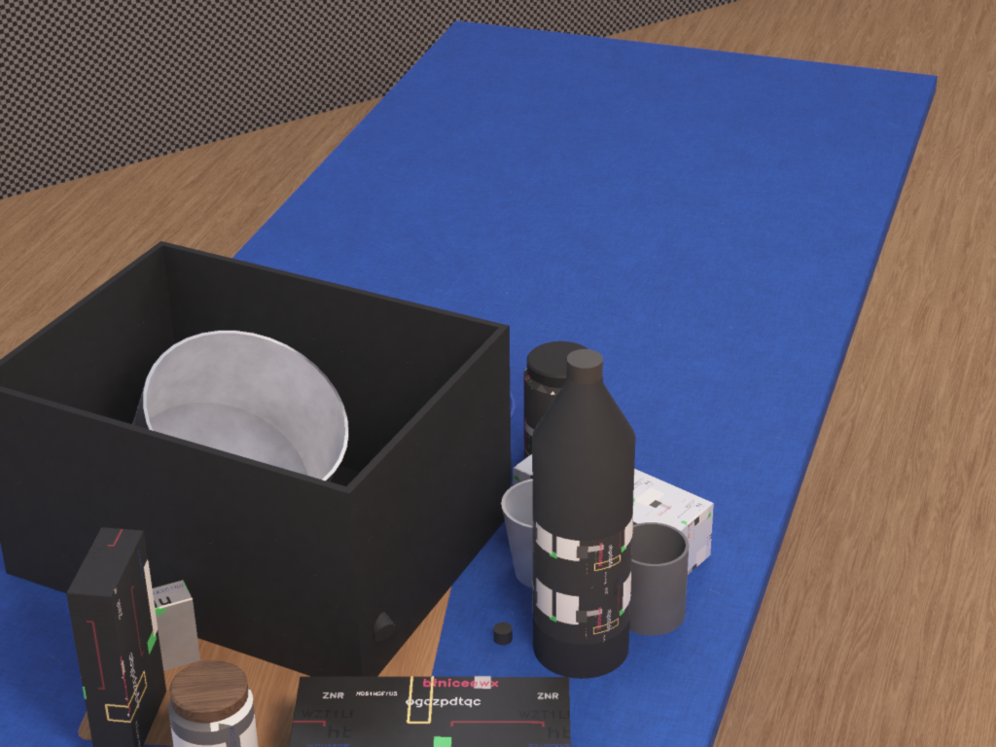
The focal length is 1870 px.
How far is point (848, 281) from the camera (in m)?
2.279
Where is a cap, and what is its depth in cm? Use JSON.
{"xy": [503, 633], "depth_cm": 170.9}
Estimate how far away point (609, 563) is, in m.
1.613
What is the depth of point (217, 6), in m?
4.685
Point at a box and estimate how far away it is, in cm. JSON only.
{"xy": [117, 639], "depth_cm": 151.9}
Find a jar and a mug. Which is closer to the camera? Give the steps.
Jar: pixel (212, 706), depth ~ 149.4 cm
Mug: pixel (658, 579), depth ~ 168.9 cm
Depths: 149.4 < 168.9
Answer: jar
